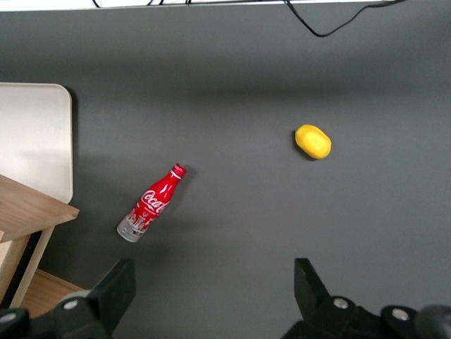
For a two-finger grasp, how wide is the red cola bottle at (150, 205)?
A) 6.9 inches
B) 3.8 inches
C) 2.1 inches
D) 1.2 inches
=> C
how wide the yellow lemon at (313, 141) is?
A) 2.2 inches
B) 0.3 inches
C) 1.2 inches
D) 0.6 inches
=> A
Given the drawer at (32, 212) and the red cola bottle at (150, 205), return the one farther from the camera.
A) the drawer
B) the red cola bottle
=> B
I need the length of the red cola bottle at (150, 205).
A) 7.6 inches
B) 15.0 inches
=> A
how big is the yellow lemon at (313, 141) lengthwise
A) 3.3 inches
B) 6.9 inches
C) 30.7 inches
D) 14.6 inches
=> A
